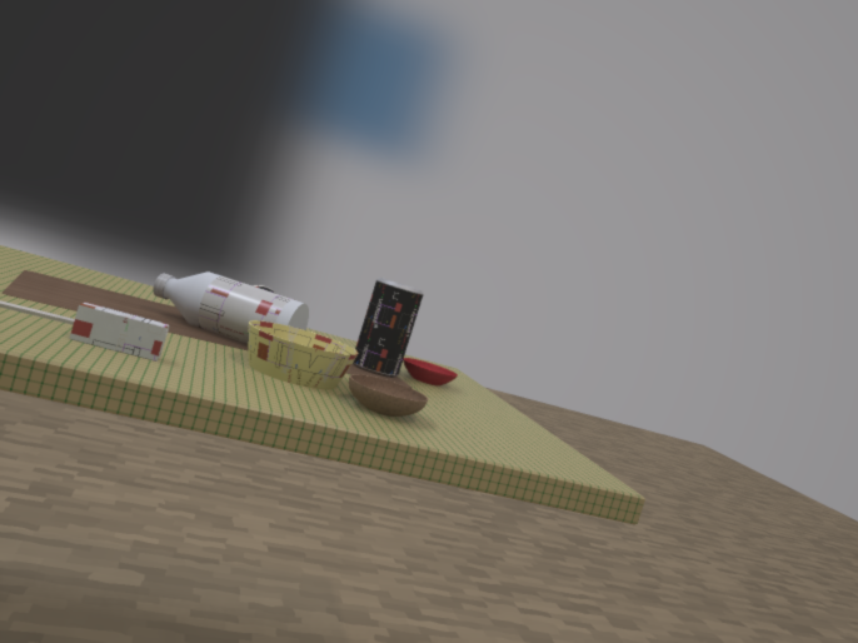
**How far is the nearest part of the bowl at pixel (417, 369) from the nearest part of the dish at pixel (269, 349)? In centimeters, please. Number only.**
18.7

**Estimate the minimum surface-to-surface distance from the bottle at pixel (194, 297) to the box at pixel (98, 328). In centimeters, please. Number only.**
18.4

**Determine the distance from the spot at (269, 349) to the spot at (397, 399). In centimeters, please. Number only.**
14.2

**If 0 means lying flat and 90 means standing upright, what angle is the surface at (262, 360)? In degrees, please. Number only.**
72

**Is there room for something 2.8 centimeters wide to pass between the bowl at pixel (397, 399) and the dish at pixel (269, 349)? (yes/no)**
no

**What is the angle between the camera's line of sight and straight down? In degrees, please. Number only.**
86

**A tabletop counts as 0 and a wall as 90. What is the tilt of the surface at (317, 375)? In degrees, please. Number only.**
73

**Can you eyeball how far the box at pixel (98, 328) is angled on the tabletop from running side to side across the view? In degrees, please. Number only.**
12

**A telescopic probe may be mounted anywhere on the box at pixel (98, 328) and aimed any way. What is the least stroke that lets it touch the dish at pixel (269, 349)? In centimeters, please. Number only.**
9.5

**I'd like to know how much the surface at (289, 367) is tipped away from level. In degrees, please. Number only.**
73

